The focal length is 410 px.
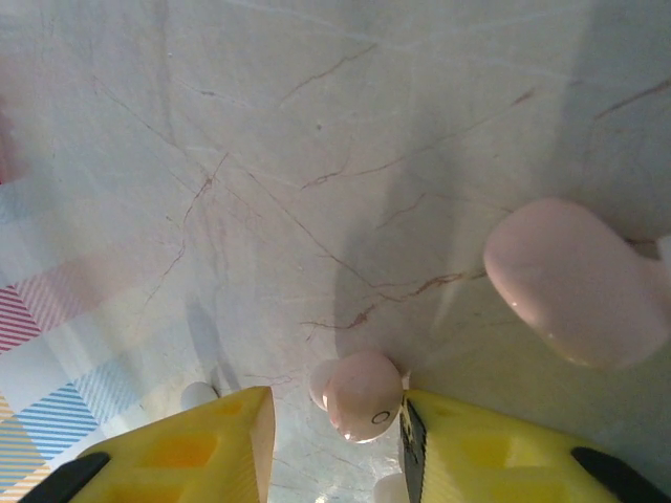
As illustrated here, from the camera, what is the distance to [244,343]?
136mm

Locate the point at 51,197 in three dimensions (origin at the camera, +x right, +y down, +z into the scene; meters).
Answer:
(-0.154, -0.031, 0.225)

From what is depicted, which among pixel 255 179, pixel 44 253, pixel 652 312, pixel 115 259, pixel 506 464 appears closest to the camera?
pixel 652 312

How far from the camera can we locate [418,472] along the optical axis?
0.076 meters

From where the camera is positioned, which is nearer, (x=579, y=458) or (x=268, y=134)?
(x=579, y=458)

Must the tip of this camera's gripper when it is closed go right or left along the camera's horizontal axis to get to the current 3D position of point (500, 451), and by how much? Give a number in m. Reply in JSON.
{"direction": "right", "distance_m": 0.028}

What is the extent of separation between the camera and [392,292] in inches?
3.18

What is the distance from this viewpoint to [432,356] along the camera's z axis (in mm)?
81

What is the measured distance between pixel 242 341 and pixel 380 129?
0.093 meters

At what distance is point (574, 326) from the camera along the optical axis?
0.046 m

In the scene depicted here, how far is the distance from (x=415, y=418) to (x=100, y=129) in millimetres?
137

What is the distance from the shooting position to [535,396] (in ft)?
0.226

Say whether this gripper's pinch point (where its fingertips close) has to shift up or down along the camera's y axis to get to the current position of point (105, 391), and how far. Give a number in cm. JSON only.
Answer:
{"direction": "down", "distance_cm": 10.3}

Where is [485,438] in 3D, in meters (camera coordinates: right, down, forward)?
(0.027, 0.032, 0.070)

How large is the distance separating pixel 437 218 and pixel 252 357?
0.093 metres

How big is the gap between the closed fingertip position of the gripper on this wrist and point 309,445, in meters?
0.055

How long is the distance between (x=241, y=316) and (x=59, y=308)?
0.335 m

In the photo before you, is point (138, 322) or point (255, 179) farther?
point (138, 322)

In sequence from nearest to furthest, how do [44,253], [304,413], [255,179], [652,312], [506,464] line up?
[652,312], [506,464], [255,179], [304,413], [44,253]

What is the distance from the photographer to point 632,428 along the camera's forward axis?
60 millimetres

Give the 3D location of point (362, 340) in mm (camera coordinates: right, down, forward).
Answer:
(7, 20, 94)

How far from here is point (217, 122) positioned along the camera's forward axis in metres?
0.095

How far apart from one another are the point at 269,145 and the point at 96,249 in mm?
163

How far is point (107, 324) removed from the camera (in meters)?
0.268

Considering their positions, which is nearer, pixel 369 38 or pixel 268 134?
pixel 369 38

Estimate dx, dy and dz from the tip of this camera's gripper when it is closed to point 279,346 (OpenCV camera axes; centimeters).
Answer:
(-1.7, -0.8, 2.9)

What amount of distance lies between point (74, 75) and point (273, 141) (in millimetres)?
97
